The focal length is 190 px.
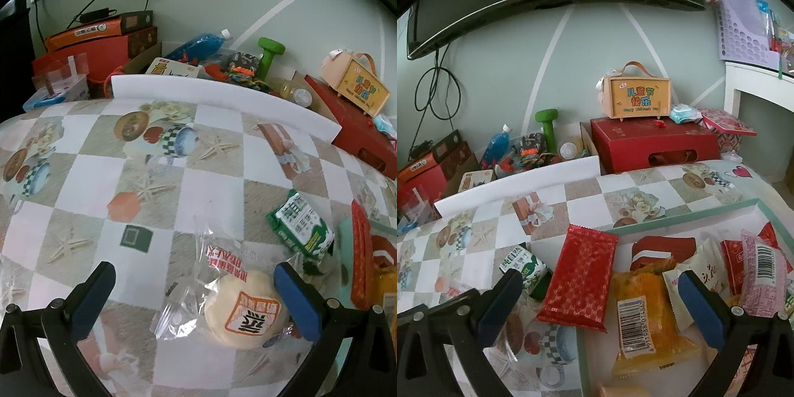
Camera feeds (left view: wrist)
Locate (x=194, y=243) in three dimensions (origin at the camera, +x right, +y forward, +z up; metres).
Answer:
(-0.003, 0.152, -0.037)

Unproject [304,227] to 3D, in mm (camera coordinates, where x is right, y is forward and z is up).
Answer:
(94, 146, -25)

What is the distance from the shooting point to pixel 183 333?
0.370ft

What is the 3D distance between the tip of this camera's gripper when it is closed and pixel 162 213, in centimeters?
5.2

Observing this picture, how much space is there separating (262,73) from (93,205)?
1.684 ft

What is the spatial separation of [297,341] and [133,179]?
216 mm

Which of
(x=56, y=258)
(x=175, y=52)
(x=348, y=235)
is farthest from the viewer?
(x=175, y=52)

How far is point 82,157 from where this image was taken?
174 mm

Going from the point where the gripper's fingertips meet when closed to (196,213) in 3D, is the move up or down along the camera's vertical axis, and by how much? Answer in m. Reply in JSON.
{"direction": "up", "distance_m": 0.029}

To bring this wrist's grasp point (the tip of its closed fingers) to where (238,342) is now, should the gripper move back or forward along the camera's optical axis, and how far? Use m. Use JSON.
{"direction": "back", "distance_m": 0.039}

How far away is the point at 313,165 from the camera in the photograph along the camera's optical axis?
8.62 inches

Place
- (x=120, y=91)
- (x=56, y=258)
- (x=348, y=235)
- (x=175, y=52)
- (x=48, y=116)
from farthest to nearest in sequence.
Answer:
1. (x=175, y=52)
2. (x=120, y=91)
3. (x=48, y=116)
4. (x=348, y=235)
5. (x=56, y=258)

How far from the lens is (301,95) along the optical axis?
0.966 feet

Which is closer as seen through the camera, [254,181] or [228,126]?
[254,181]

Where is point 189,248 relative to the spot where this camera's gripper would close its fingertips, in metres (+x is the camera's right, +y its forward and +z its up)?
(-0.004, 0.020, 0.002)

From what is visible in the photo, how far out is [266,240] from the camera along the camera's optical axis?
0.161 meters

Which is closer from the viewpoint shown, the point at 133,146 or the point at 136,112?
the point at 133,146

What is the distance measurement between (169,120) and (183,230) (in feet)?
0.444

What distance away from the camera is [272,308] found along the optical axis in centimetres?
9.5

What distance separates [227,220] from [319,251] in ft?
0.294

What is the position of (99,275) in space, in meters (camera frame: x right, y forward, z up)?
(-0.052, 0.083, -0.040)

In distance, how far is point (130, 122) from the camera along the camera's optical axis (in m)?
0.202

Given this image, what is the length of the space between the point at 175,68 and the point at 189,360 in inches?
17.57

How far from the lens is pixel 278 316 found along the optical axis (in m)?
0.093

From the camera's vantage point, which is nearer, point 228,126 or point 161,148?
point 161,148

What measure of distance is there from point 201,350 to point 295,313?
0.263 ft

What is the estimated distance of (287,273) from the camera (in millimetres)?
90
